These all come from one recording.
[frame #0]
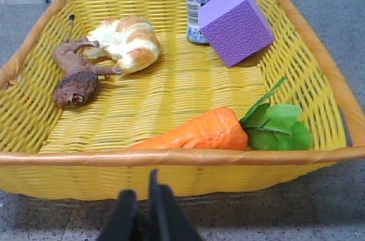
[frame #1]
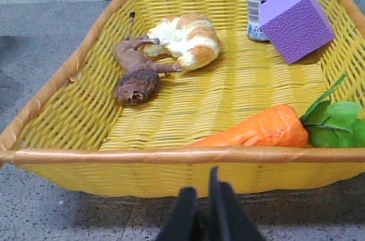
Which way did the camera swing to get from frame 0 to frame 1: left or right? left
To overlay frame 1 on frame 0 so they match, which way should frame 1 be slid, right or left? left
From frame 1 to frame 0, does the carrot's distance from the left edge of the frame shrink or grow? shrink
